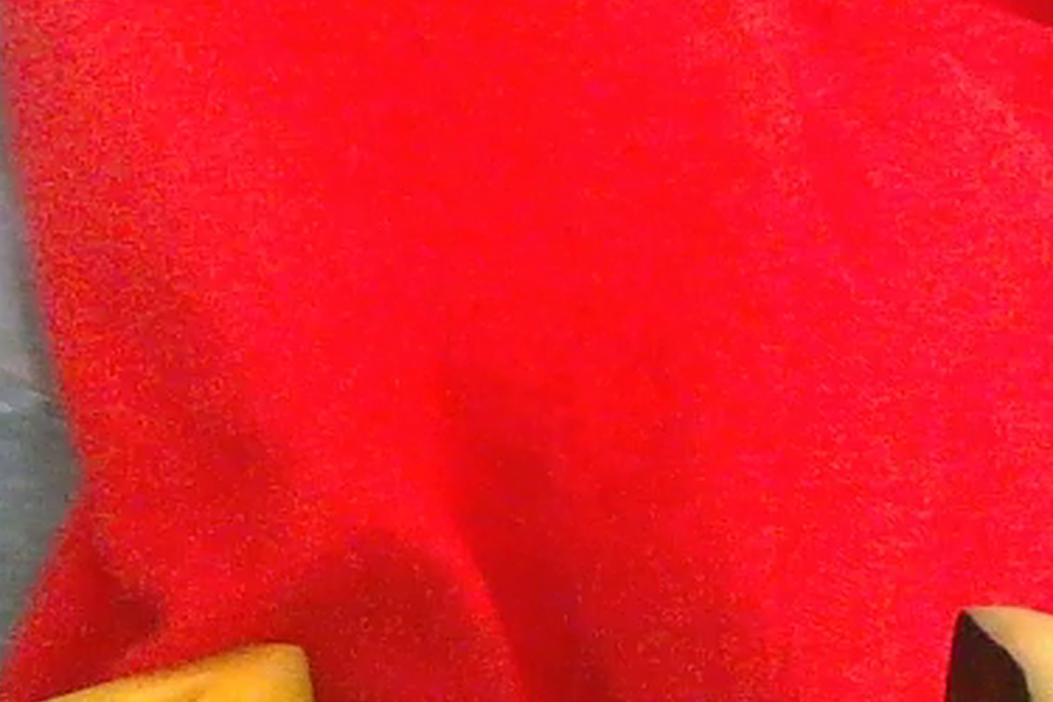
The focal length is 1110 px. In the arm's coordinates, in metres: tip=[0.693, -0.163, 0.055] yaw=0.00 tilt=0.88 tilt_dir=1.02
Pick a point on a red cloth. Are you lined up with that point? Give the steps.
Red cloth: pixel (591, 310)
Where the gripper would land if it went straight down: (567, 659)
Offset right in the image: about 0.000 m
Offset up in the image: about 0.032 m
Image right, in the arm's axes = (cos(yaw), sin(yaw)) = (cos(0.00), sin(0.00)) = (1.000, 0.000)
Image up, in the arm's axes = (-sin(yaw), cos(yaw)) = (0.000, 1.000)
Move = offset right * image right + offset up * image up = 0.000 * (1.000, 0.000) + 0.032 * (0.000, 1.000) = (0.000, 0.032) m
Target = tip + move = (0.693, -0.163) + (0.000, 0.032) = (0.693, -0.131) m
Length of the move = sqrt(0.000^2 + 0.032^2) = 0.032 m
Lined up (within 0.02 m)? 0.032 >= 0.02, so no
